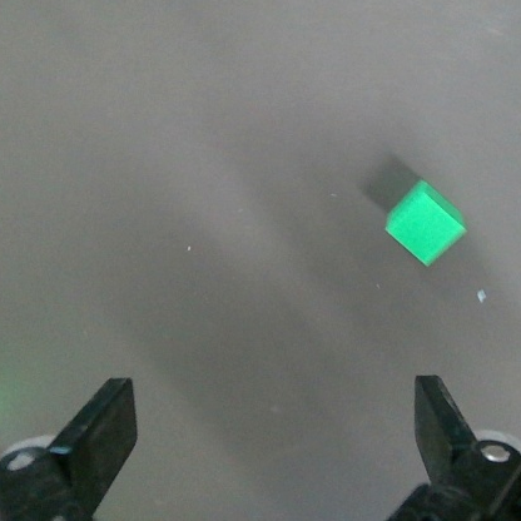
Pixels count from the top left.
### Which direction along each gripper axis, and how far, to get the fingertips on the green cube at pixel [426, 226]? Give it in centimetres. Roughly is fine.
right: 9 / up: 5 / forward: 16

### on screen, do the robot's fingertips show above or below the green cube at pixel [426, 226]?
below

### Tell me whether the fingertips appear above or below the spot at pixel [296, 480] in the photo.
above

